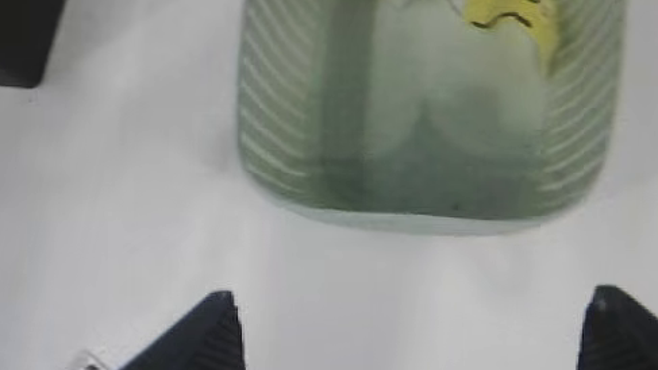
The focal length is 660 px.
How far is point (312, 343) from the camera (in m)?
0.327
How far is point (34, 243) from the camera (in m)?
0.347
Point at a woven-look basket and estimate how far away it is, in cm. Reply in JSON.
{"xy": [408, 119], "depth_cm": 35.1}
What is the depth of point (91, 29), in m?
0.379
